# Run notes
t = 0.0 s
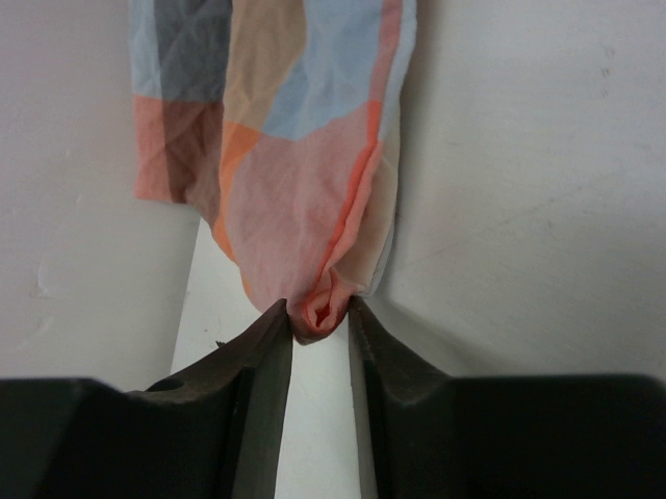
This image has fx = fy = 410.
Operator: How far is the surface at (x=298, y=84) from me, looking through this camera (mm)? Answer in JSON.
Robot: {"answer_mm": 186}
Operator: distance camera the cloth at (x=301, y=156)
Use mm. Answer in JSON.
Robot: {"answer_mm": 168}
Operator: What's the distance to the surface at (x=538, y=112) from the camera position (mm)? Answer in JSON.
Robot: {"answer_mm": 118}
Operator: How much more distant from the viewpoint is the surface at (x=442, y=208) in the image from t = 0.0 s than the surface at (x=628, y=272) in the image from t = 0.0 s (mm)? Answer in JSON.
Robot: {"answer_mm": 50}
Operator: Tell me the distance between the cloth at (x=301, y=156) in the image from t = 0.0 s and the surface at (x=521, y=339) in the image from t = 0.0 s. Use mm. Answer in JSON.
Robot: {"answer_mm": 106}
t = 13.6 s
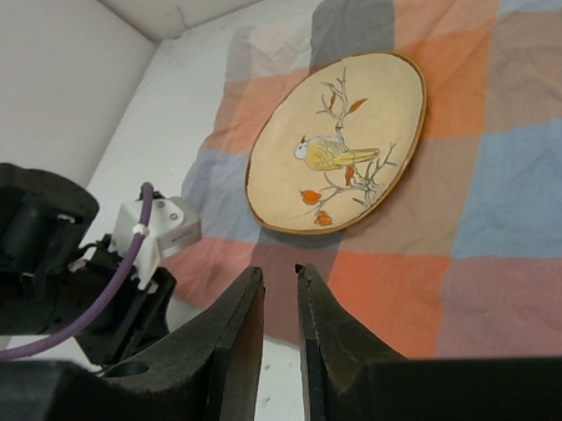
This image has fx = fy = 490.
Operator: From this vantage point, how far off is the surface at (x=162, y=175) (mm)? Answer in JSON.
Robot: {"answer_mm": 685}
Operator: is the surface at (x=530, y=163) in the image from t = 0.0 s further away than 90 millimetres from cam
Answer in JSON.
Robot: {"answer": true}
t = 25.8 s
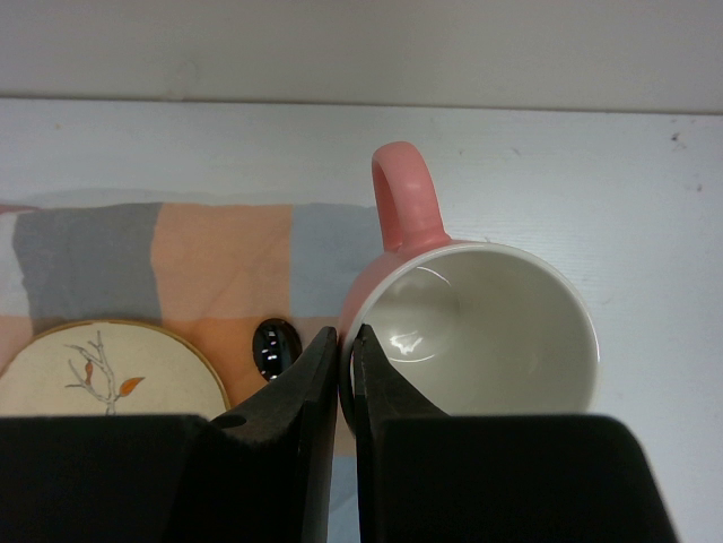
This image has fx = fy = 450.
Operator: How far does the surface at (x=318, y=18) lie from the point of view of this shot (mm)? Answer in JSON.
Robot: {"answer_mm": 270}
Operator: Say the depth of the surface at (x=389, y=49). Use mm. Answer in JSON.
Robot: {"answer_mm": 298}
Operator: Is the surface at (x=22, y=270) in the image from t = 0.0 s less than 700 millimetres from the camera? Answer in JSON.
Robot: {"answer": true}
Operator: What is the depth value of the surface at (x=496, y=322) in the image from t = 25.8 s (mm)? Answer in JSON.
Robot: {"answer_mm": 189}
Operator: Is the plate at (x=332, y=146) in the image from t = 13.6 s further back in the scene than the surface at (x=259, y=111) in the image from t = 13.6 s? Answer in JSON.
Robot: {"answer": false}
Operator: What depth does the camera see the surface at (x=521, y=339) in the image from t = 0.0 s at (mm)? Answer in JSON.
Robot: {"answer_mm": 116}
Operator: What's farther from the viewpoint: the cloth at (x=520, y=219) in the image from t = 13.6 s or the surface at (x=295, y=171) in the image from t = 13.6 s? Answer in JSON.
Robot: {"answer": "surface at (x=295, y=171) in the image from t = 13.6 s"}
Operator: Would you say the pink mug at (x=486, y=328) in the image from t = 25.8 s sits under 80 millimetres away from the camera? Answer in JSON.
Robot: {"answer": false}
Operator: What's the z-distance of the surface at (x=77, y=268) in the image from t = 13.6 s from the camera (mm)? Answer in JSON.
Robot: {"answer_mm": 388}
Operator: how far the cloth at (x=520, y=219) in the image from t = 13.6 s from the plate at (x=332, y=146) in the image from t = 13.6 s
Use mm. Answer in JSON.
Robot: {"answer_mm": 201}
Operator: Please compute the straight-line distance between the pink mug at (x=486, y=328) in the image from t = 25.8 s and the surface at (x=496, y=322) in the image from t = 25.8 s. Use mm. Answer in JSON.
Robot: {"answer_mm": 6}
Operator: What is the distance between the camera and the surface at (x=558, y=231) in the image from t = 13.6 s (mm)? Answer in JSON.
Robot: {"answer_mm": 284}
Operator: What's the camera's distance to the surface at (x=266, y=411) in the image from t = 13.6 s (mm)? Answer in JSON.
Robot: {"answer_mm": 388}
